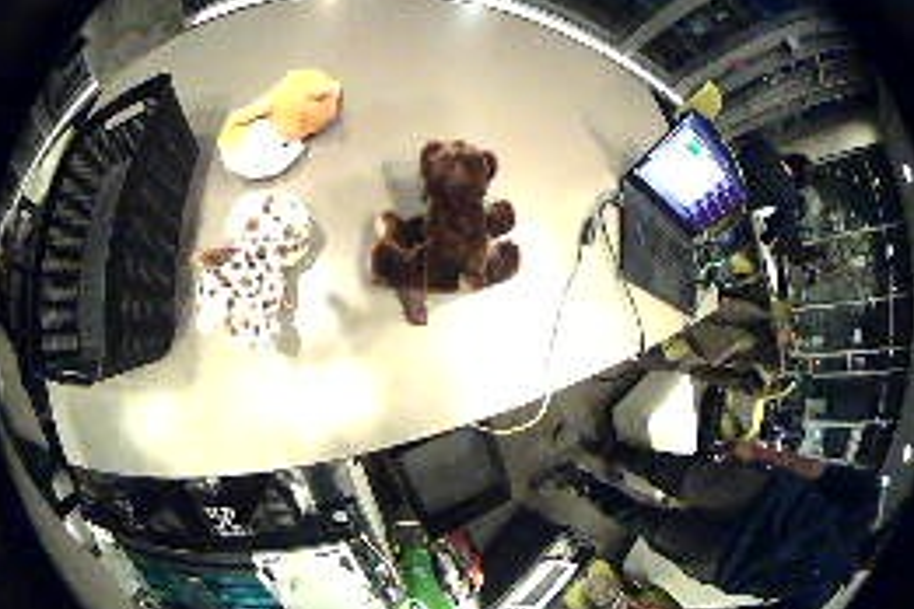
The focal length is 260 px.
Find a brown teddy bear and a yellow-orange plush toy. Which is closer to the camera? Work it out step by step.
Brown teddy bear: pixel (446, 222), depth: about 27.1 cm
Yellow-orange plush toy: pixel (281, 120), depth: about 22.6 cm
Depths: 22.6 < 27.1
Closer to the camera: yellow-orange plush toy
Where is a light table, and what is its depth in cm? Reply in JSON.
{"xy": [534, 106], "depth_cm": 44.4}
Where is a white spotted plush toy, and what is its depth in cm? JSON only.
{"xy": [253, 271], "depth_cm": 20.7}
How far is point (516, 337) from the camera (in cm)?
38.3
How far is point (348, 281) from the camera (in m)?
0.307
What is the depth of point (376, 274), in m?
0.290
